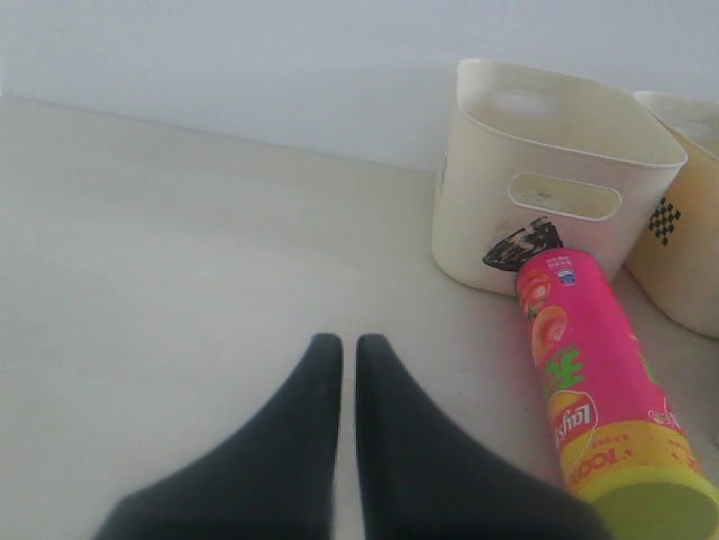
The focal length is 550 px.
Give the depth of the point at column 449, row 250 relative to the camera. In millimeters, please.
about 471 millimeters
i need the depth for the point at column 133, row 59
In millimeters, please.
about 636 millimeters
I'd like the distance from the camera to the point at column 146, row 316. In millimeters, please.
about 387 millimeters
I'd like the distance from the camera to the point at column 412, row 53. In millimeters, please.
about 604 millimeters
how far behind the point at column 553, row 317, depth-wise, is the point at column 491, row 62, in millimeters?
about 212 millimeters
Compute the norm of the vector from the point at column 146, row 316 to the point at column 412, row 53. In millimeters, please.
about 396 millimeters
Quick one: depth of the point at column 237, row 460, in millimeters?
about 68 millimeters
